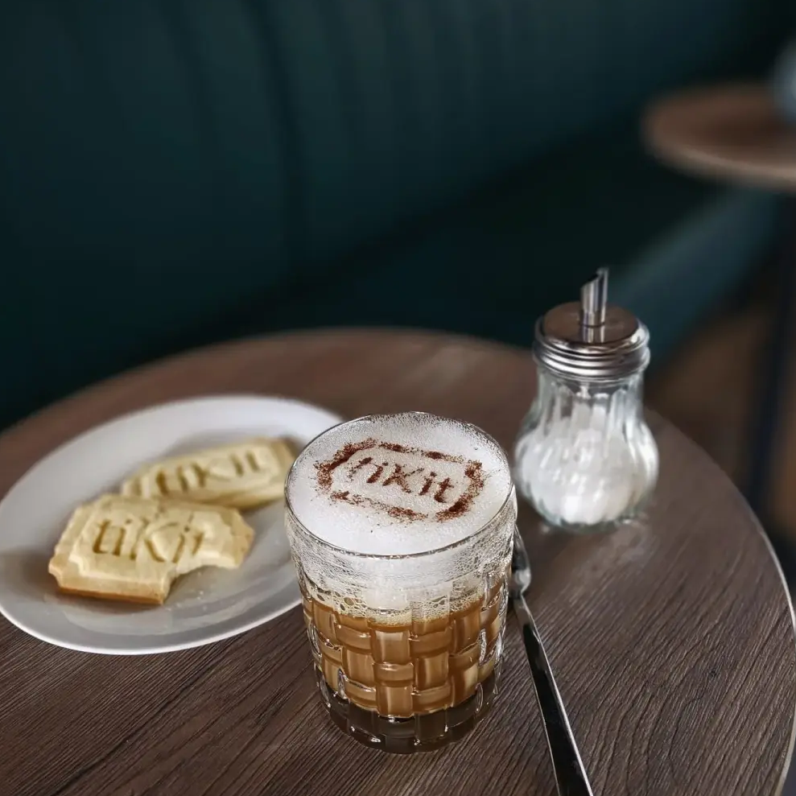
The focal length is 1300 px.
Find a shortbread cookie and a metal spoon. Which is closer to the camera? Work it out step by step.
Shortbread cookie: pixel (144, 546), depth ≈ 51.4 cm
Metal spoon: pixel (554, 718), depth ≈ 45.5 cm
Depths: 45.5 < 51.4
Closer: metal spoon
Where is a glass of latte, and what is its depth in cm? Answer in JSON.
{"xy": [404, 573], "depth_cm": 43.5}
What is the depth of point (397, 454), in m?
0.471
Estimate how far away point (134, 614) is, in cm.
49.8
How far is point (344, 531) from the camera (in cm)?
44.0
